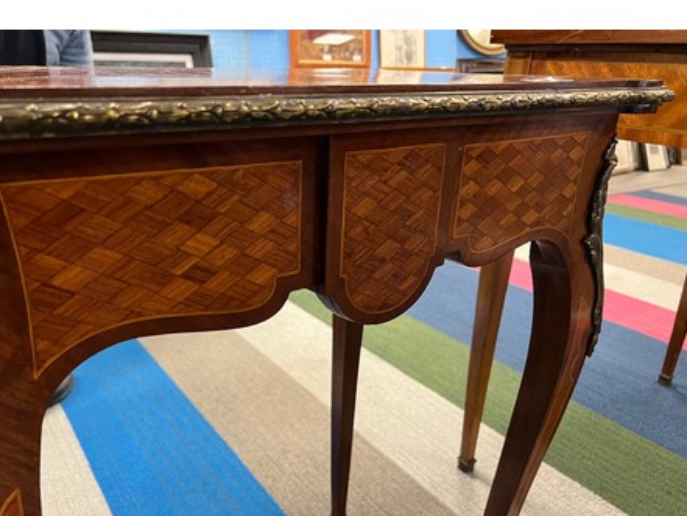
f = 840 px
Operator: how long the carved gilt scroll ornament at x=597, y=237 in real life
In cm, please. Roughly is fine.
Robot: about 22 cm
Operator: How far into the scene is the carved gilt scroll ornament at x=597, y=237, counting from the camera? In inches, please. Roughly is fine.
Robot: about 33 in
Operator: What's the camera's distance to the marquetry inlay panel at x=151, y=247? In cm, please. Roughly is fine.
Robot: about 63 cm
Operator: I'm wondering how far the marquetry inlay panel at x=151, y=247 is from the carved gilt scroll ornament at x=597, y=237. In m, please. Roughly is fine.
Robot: about 0.46 m
